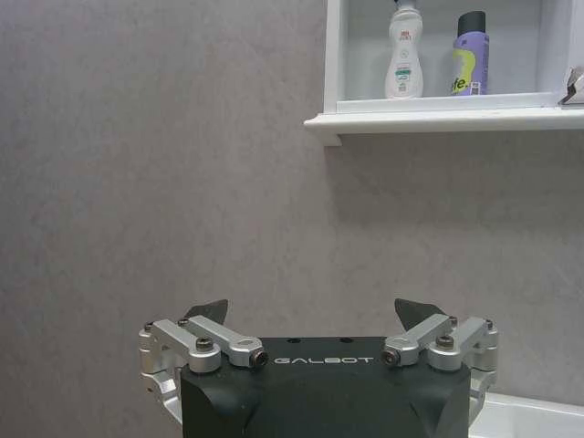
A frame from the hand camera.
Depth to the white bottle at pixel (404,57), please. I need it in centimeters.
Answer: 46.4 centimeters.
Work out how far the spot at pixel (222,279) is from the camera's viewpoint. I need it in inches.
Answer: 24.9 inches, roughly.
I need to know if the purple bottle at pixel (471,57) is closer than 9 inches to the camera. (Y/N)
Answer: N
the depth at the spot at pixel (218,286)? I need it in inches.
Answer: I'd say 25.0 inches.
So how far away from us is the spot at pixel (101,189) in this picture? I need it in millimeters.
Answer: Approximately 699 millimeters.
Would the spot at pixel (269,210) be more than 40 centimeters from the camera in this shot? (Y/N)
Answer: Y
